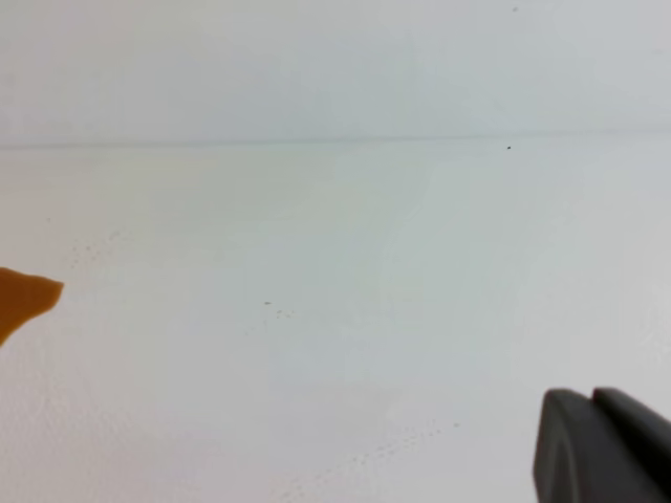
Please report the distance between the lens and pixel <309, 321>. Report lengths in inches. 14.6 inches
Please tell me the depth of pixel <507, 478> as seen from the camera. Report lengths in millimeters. 297 millimeters
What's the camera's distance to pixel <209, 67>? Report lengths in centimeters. 52.3 centimeters
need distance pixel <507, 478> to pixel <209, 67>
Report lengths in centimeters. 38.9 centimeters
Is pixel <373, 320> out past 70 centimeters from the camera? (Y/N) N
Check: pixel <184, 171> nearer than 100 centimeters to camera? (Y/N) Y
